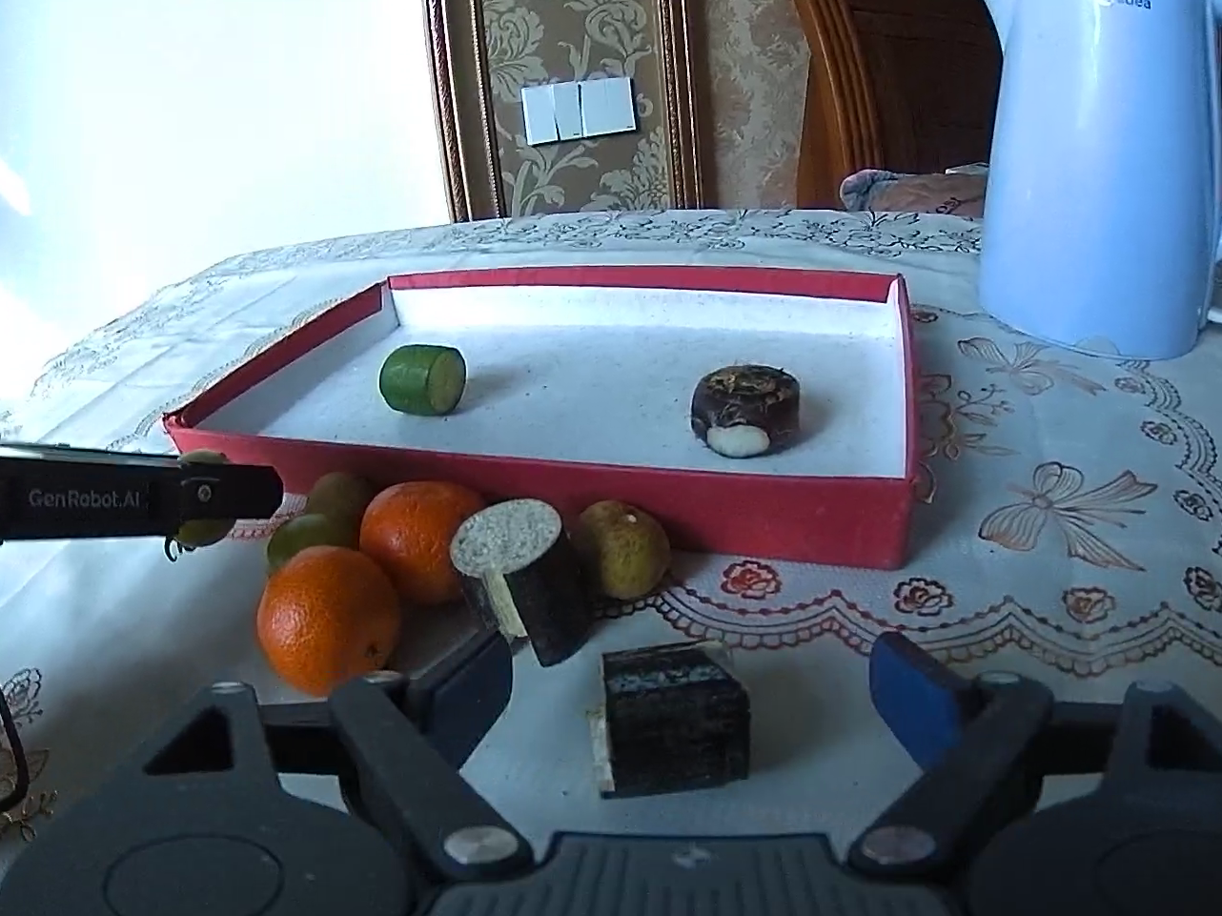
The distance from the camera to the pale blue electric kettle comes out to 32 centimeters.
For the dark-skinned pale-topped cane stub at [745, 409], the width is 4 centimeters.
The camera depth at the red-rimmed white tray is 36 centimeters.
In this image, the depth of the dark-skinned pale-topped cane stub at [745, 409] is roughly 26 centimeters.
